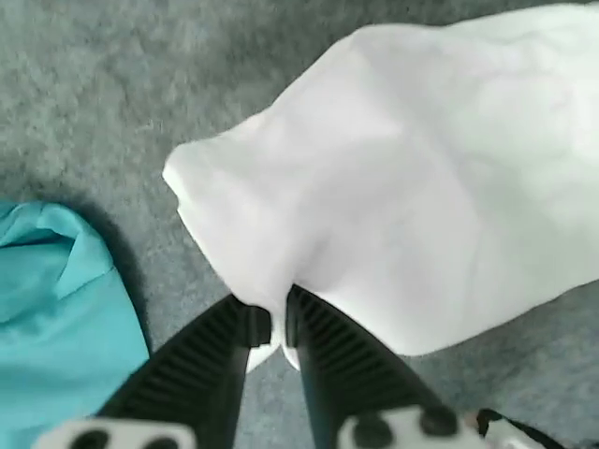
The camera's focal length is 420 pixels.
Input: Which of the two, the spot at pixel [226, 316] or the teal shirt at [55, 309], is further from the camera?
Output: The teal shirt at [55, 309]
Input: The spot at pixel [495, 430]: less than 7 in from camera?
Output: No
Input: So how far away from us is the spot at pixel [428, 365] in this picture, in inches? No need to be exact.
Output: 9 in
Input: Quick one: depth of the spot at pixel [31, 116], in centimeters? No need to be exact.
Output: 20 cm
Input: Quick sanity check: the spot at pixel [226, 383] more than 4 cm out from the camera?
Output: Yes
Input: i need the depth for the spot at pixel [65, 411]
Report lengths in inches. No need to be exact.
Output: 9 in
